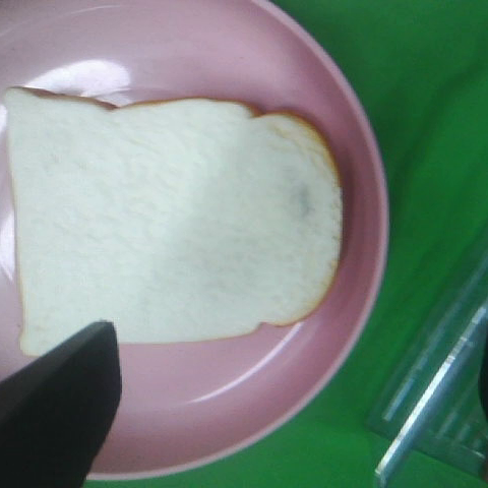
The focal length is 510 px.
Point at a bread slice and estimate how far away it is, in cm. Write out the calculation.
Location: (178, 221)
Opposite edges: (16, 222), (341, 200)
Apparent size = √((341 − 16)² + (222 − 200)²) = 326 px
Real size ≈ 12.6 cm
Distance from the camera = focal length × real size ÷ apparent size = 510 × 12.6 ÷ 326 = 19.7 cm
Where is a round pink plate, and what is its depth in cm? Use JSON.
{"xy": [198, 401], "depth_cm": 23.6}
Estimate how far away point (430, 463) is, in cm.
27.8
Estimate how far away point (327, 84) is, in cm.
19.9
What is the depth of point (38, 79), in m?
0.201
